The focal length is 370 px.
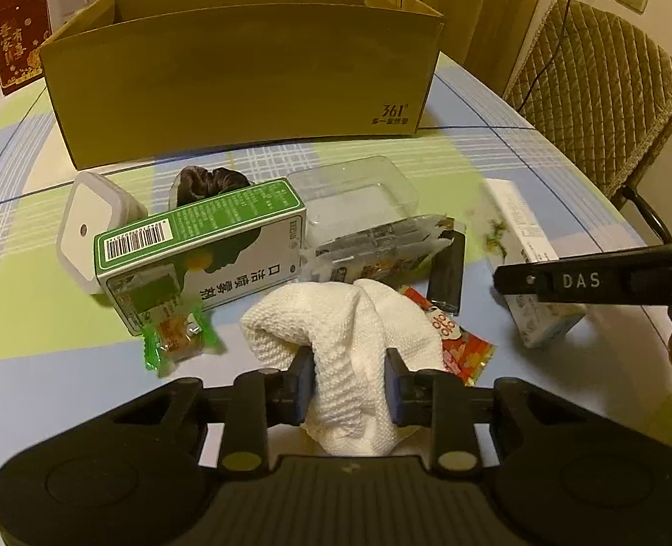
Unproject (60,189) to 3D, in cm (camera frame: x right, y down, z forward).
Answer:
(-24.8, -7.2, 25.7)

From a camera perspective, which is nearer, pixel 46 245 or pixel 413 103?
pixel 46 245

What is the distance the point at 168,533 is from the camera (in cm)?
4.1

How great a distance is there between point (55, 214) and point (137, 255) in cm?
16.5

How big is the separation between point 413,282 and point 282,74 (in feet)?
0.62

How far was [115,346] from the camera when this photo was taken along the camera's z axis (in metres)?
0.19

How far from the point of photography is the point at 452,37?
740 millimetres

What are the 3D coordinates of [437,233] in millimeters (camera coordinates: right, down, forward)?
(60, -23, 213)

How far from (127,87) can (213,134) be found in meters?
0.09

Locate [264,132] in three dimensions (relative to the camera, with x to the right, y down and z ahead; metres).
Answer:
(-0.063, -0.122, 0.303)

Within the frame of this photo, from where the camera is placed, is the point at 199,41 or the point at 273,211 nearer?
the point at 273,211

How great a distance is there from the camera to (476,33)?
74.7cm

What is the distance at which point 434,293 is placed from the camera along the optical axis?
22.7cm

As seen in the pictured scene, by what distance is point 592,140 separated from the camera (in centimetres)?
65.2

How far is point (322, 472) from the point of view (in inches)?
2.32

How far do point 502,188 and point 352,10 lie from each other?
0.17m

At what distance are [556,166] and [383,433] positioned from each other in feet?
1.25

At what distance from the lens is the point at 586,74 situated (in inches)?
24.10

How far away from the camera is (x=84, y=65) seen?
19.7 centimetres

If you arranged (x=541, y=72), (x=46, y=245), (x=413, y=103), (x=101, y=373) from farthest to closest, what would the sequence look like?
(x=541, y=72) → (x=413, y=103) → (x=46, y=245) → (x=101, y=373)

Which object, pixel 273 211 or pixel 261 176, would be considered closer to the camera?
pixel 273 211

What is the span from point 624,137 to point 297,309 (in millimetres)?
818

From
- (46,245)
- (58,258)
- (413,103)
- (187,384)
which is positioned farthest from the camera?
(413,103)
